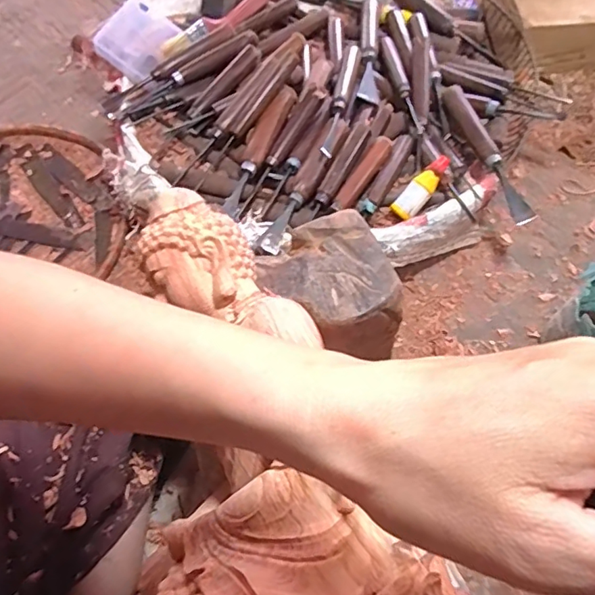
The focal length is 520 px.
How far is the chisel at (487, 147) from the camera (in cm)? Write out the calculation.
Endpoints: (443, 86), (528, 221)
Real span: about 16.7 cm
Span in pixels = sqrt((528 - 443)^2 + (221 - 86)^2) = 160 px
Distance = focal length * real span / span in pixels = 520 * 16.7 / 160 = 54.3 cm
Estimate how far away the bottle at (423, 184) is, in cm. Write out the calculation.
Endpoints: (447, 158), (397, 217)
Real span: about 7.9 cm
Span in pixels = sqrt((447 - 397)^2 + (217 - 158)^2) = 77 px
Distance = focal length * real span / span in pixels = 520 * 7.9 / 77 = 53.4 cm
